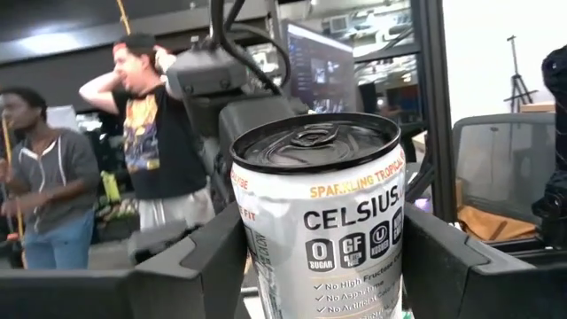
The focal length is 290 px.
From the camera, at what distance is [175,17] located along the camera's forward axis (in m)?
3.221

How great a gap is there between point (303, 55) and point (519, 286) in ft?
2.984

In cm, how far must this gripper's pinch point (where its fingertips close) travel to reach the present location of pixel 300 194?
4.2

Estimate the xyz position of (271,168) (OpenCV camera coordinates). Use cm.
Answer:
(-0.4, 0.2, 7.2)

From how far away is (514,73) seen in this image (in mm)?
3086

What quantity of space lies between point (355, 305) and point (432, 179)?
1.804 feet

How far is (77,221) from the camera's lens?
161.5 cm

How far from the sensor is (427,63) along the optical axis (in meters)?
0.537

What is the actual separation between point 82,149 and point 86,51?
2136 mm

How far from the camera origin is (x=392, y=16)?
3835 millimetres

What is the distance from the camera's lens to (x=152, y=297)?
0.162 feet

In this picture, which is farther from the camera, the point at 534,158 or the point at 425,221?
the point at 534,158

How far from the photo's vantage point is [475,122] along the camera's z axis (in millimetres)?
1161

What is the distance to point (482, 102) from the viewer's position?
10.532 ft

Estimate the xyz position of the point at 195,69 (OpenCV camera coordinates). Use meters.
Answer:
(-0.065, -0.067, 0.206)

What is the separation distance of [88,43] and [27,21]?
604 millimetres

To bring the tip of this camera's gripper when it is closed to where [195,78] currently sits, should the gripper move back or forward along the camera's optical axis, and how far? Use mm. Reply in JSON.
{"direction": "forward", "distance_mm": 98}

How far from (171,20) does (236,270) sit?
147.99 inches

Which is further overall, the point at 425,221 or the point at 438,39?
the point at 438,39

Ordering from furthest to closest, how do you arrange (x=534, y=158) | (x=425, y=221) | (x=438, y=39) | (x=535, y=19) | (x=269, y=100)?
(x=535, y=19) > (x=534, y=158) > (x=438, y=39) > (x=269, y=100) > (x=425, y=221)

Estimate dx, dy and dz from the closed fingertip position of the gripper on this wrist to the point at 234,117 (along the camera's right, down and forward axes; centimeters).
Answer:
(-4.6, -5.0, 9.0)

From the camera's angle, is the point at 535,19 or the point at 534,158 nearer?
the point at 534,158

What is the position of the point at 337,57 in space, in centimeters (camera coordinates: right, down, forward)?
(19.8, -41.0, 111.5)

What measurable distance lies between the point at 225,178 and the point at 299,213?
0.543 feet

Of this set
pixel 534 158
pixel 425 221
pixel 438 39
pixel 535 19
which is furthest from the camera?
pixel 535 19

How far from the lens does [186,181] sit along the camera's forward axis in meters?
1.412

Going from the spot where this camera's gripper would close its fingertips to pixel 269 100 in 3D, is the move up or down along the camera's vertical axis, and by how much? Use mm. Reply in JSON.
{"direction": "up", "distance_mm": 61}
